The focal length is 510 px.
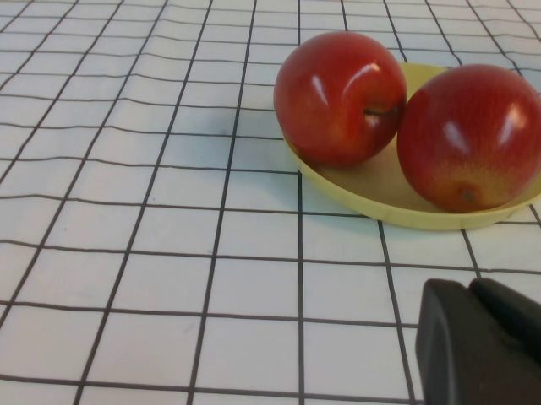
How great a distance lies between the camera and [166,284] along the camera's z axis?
276 mm

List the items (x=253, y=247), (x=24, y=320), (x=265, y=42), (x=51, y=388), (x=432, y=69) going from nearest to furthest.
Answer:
1. (x=51, y=388)
2. (x=24, y=320)
3. (x=253, y=247)
4. (x=432, y=69)
5. (x=265, y=42)

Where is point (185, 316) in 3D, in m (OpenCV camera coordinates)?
(-0.042, 0.055, 0.260)

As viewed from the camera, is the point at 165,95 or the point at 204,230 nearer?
the point at 204,230

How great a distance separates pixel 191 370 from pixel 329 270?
93 millimetres

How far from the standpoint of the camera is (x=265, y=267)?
0.28m

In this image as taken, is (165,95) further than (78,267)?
Yes

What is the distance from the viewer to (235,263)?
287mm

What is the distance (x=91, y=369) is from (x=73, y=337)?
0.87 inches

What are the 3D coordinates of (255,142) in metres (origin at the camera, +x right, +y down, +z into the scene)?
(-0.009, -0.050, 0.376)

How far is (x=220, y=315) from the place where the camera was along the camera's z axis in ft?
0.85

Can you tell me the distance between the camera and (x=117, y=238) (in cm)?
30.2

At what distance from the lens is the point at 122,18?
1.788 ft

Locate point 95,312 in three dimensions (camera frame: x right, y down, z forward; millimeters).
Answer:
(-88, 53, 262)

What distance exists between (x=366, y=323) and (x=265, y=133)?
179 millimetres

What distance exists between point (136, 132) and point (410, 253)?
219mm

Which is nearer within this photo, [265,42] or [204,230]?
[204,230]

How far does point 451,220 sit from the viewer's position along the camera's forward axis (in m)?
0.29

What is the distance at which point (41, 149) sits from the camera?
14.48 inches

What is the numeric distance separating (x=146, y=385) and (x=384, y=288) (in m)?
0.13

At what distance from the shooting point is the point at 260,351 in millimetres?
245

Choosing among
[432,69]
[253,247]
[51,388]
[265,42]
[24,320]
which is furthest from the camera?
[265,42]

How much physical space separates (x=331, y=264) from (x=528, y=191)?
12.8cm
